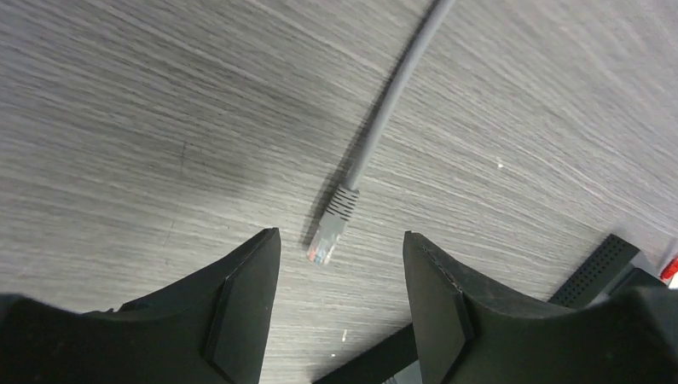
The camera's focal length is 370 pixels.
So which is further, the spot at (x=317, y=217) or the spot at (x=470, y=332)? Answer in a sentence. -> Comparing the spot at (x=470, y=332) and the spot at (x=317, y=217), the more distant object is the spot at (x=317, y=217).
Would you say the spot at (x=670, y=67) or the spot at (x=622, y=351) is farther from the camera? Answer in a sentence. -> In terms of distance to the camera, between the spot at (x=670, y=67) and the spot at (x=622, y=351) the larger belongs to the spot at (x=670, y=67).
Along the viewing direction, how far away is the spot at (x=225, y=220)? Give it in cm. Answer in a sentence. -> In camera coordinates, the spot at (x=225, y=220) has a depth of 16.7 centimeters.
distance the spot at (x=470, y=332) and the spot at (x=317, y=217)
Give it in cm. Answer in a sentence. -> The segment joining the spot at (x=470, y=332) and the spot at (x=317, y=217) has a length of 12.4 centimeters.
